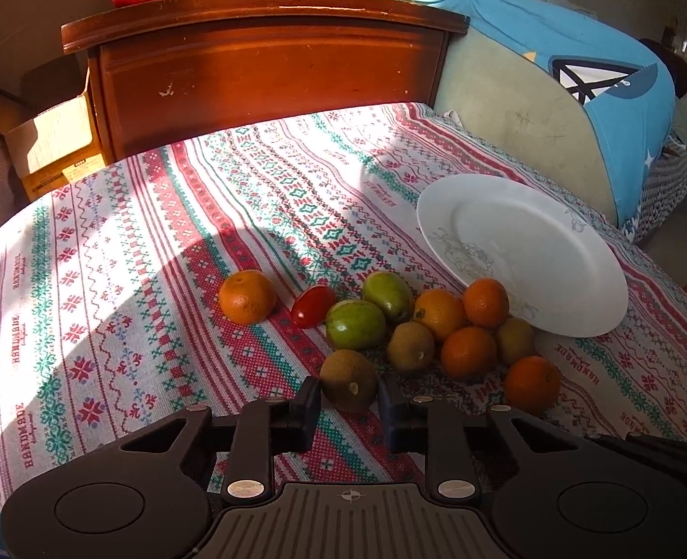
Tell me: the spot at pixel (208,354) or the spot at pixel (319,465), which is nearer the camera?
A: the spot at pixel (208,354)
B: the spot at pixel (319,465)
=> B
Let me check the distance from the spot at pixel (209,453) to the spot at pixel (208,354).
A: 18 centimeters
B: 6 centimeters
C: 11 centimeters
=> C
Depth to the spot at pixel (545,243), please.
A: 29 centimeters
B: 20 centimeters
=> A
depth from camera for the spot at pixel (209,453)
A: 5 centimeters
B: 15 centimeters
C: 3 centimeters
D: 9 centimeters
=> D
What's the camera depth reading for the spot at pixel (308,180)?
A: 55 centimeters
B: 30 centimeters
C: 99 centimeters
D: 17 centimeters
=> B
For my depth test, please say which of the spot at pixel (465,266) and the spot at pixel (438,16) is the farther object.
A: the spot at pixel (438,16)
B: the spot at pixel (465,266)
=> A
